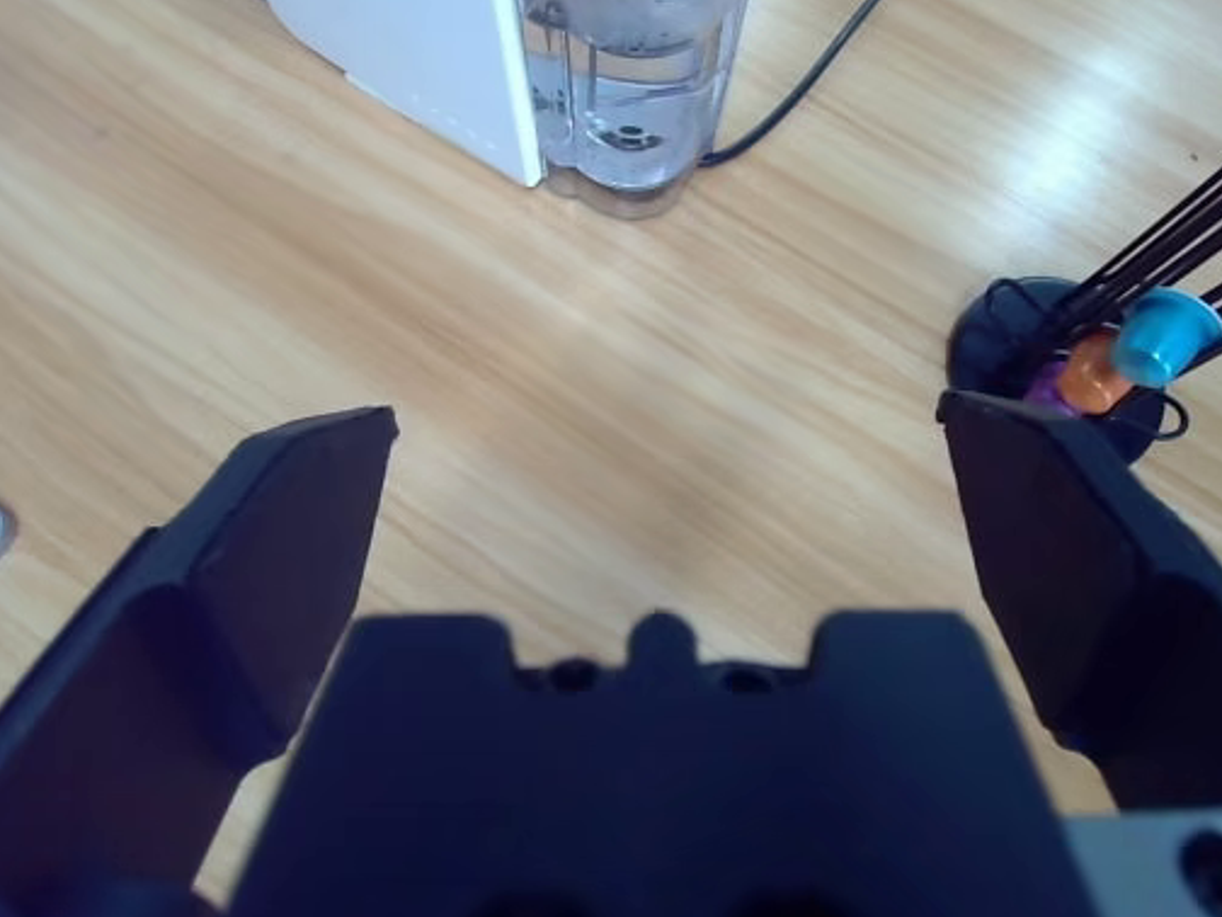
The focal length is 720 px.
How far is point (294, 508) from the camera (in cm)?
9.5
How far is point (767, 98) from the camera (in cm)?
41.1
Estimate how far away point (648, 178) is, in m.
0.36
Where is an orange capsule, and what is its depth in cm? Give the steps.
Pixel: (1094, 384)
Opposite edges: (1072, 351), (1120, 399)
Span in pixels = √((1120 − 1072)² + (399 − 351)²) = 68 px
Actual span ≈ 2.7 cm
Distance from the camera = focal length × actual span / span in pixels = 720 × 2.7 / 68 = 28.6 cm
